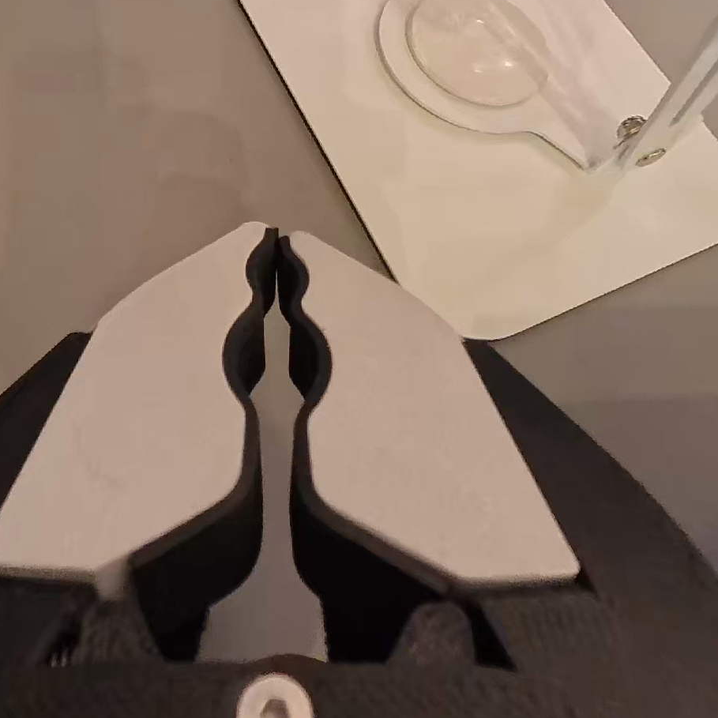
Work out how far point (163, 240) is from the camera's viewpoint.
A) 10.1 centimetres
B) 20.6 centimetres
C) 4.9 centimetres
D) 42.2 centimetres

B)

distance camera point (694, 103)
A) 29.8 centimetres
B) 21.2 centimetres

B)

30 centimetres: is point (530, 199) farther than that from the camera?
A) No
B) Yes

A)

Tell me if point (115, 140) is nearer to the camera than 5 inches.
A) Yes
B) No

B)

